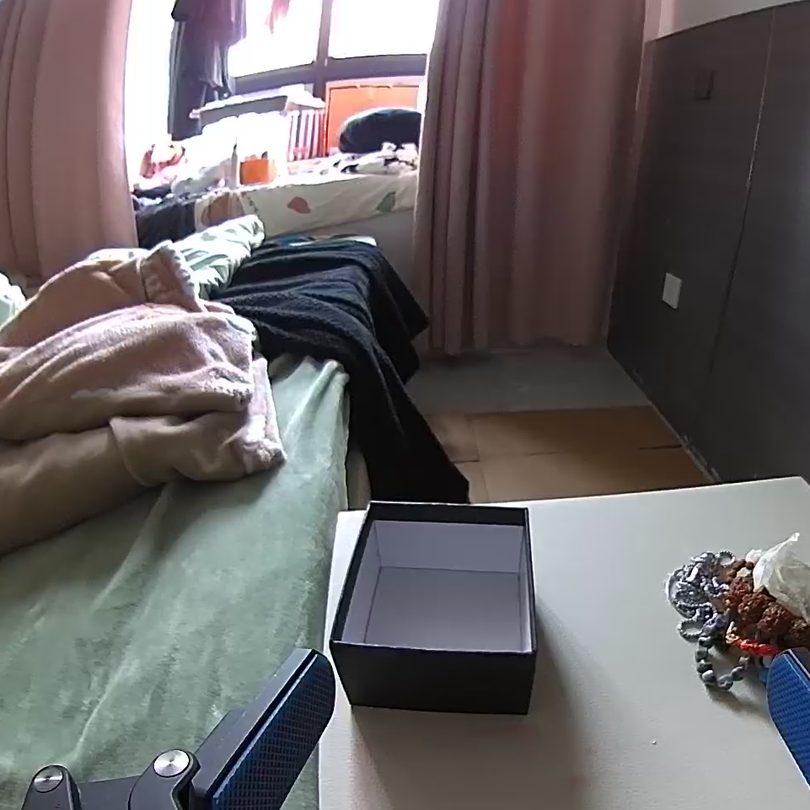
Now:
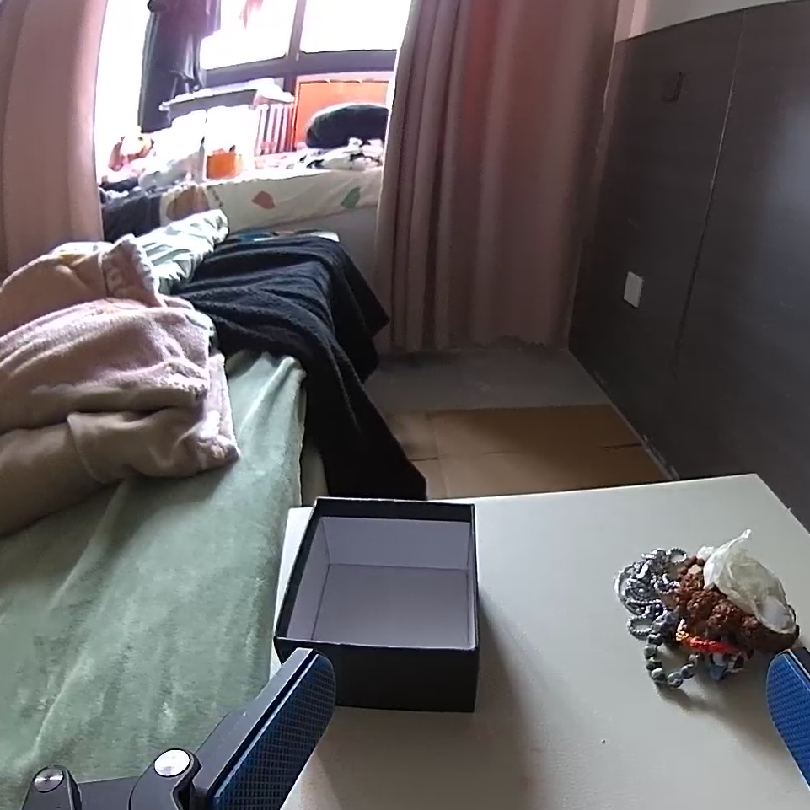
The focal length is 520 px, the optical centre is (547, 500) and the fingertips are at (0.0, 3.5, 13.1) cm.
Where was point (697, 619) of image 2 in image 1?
[748, 622]
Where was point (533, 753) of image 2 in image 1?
[584, 755]
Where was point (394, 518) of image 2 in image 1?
[447, 522]
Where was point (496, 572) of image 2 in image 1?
[547, 575]
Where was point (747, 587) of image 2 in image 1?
[796, 590]
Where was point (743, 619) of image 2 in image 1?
[793, 621]
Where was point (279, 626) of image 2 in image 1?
[335, 629]
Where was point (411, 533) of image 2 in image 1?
[465, 537]
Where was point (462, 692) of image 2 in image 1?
[516, 694]
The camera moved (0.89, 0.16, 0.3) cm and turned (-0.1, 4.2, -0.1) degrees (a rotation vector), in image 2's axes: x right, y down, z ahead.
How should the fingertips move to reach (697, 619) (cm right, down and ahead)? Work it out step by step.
Match in image 1: (748, 622)
Lens distortion: too large to triangulate
Estimated depth ≈ 30.2 cm
Right of the camera ≈ 9.1 cm
Down from the camera ≈ 7.3 cm
Offset = (right, down, depth) − fingertips = (9.1, 7.3, 30.2) − (0.0, 3.5, 13.1) = (9.1, 3.8, 17.1) cm
Is that point where the fingertips would close? no
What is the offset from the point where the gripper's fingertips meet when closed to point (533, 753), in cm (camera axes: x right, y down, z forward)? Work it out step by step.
Match in image 1: (584, 755)
Lens distortion: too large to triangulate
Estimated depth ≈ 25.4 cm
Right of the camera ≈ -0.8 cm
Down from the camera ≈ 13.5 cm
Offset = (right, down, depth) − fingertips = (-0.8, 13.5, 25.4) − (0.0, 3.5, 13.1) = (-0.8, 10.0, 12.3) cm
Is that point where the fingertips would close? no
